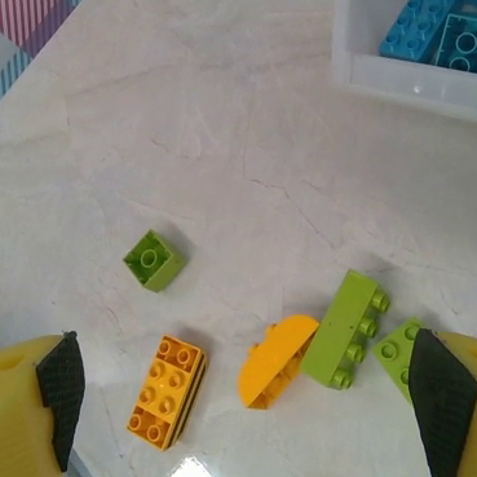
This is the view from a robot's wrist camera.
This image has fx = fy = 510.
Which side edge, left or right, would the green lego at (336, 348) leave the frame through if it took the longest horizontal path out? left
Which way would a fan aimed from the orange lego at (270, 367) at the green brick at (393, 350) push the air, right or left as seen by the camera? right
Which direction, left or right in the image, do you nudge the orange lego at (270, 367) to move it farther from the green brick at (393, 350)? left
